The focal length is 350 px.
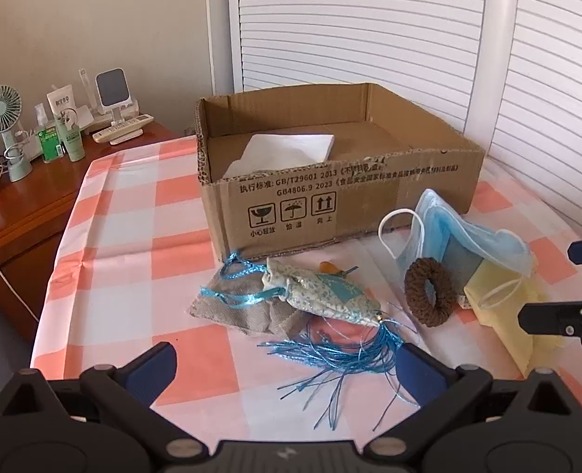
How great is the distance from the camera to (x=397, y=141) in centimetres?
43.3

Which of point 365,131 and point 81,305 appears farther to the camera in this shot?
point 365,131

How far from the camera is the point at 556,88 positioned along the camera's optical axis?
0.348 metres

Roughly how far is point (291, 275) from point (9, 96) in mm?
713

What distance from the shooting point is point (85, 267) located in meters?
0.273

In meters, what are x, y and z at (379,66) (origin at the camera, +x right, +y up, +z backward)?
(0.176, 0.342, -0.619)

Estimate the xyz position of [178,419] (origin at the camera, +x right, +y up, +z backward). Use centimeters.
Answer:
(-6.8, -10.9, -18.0)

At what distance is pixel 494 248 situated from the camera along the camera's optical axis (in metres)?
0.220

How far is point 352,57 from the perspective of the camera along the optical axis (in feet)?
2.159

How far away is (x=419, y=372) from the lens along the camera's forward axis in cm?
10.7

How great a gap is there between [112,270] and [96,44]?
78.1 cm

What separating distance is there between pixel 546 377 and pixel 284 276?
0.154 metres

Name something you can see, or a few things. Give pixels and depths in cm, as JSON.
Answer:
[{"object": "brown scrunchie", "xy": [427, 291], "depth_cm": 23.5}, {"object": "cardboard box", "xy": [337, 175], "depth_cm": 25.4}, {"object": "patterned sachet", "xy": [327, 298], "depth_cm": 20.2}, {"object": "blue mask", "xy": [462, 231], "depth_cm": 23.7}, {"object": "checked counter", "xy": [128, 240], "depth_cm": 30.6}]

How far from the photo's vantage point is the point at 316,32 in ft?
2.281

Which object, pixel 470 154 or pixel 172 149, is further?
pixel 172 149

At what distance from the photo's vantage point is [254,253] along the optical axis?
279 mm

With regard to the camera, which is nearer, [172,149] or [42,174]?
[172,149]

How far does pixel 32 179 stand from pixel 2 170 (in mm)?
92
